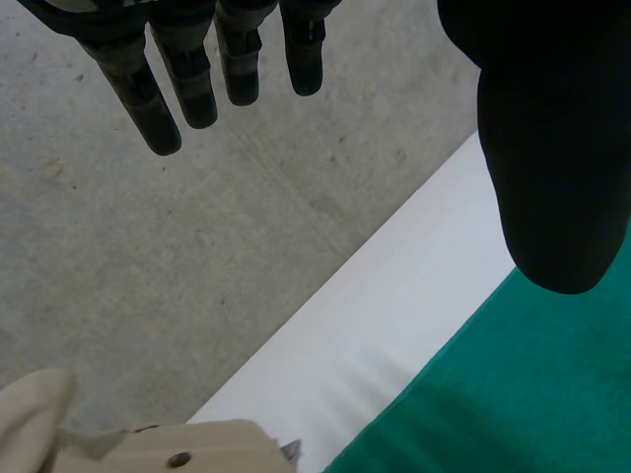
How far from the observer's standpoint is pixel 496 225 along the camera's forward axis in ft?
1.43

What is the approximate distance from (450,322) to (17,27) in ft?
2.23

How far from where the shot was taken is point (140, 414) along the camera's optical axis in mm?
590

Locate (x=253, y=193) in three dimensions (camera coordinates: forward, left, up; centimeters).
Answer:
(64.5, 10.4, 7.7)

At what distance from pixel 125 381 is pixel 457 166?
2.154 feet

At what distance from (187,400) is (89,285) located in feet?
0.77

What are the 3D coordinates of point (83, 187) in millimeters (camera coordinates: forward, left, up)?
(562, 341, 76)

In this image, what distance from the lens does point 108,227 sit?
1.881ft

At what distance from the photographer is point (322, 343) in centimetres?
50.6

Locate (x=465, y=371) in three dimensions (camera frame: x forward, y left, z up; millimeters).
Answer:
(299, -116, -103)

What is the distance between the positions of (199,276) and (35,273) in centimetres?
22.4

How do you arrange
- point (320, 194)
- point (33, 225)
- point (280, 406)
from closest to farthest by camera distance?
point (280, 406) → point (33, 225) → point (320, 194)

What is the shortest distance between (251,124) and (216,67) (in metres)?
0.10

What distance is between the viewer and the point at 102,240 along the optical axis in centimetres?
57.1

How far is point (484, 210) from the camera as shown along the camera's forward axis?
0.48 metres

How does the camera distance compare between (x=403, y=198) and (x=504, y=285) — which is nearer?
(x=504, y=285)

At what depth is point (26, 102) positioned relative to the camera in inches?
21.19

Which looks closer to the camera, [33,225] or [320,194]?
[33,225]

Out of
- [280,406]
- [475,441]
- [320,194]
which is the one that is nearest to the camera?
[475,441]

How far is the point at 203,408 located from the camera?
608 millimetres

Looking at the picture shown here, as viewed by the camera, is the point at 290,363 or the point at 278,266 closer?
the point at 290,363

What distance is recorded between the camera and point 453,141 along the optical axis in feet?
2.55

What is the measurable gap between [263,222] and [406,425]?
425mm
